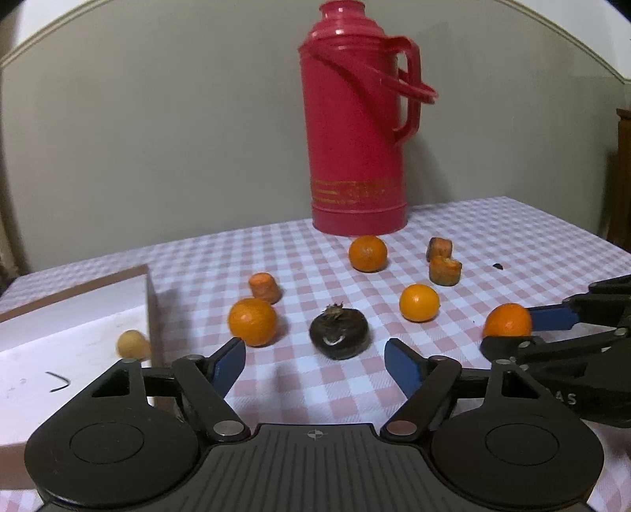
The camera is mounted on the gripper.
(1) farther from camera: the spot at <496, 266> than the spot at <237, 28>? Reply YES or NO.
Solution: NO
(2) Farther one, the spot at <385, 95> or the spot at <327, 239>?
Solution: Of the spot at <385, 95> and the spot at <327, 239>, the one sitting further away is the spot at <327, 239>.
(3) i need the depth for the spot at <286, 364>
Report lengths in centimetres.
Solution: The estimated depth of the spot at <286, 364> from the camera is 20.4 centimeters.
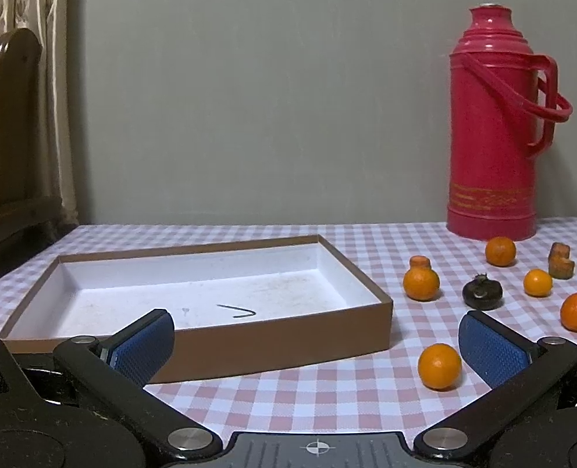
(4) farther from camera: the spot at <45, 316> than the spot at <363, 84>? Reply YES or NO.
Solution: NO
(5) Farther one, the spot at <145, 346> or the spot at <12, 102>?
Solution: Of the spot at <145, 346> and the spot at <12, 102>, the one sitting further away is the spot at <12, 102>.
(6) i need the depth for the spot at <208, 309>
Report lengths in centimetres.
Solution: The estimated depth of the spot at <208, 309> from the camera is 44.8 centimeters.
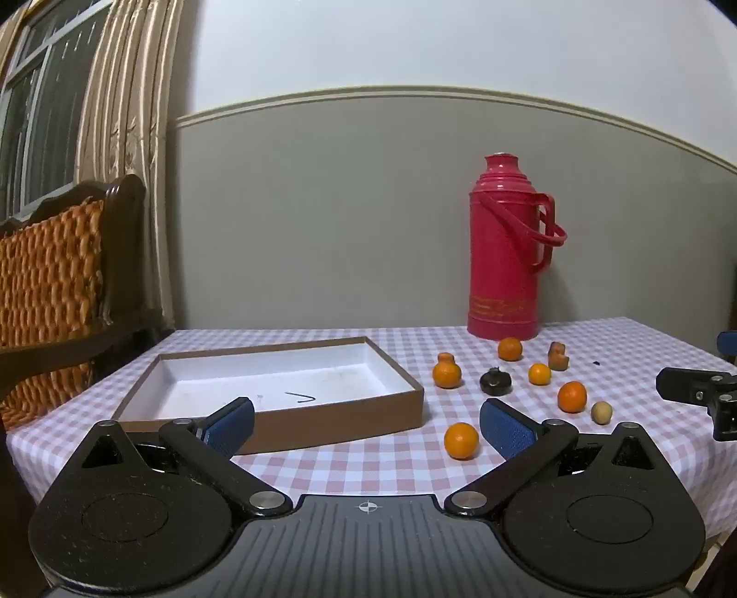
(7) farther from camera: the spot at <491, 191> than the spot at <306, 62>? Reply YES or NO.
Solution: NO
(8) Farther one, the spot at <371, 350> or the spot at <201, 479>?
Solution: Of the spot at <371, 350> and the spot at <201, 479>, the one sitting further away is the spot at <371, 350>.
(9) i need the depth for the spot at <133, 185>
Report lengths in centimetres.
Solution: The estimated depth of the spot at <133, 185> from the camera is 64.2 centimeters.
